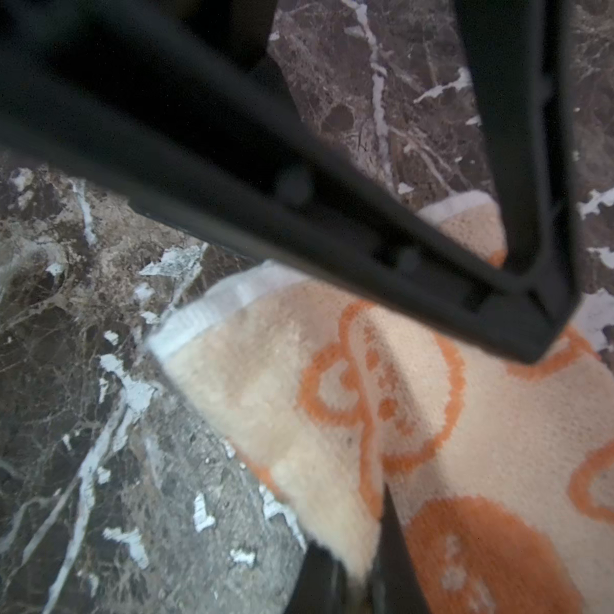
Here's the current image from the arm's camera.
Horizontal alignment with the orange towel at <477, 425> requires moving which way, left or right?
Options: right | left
right
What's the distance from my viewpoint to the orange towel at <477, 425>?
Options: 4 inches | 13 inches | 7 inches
4 inches
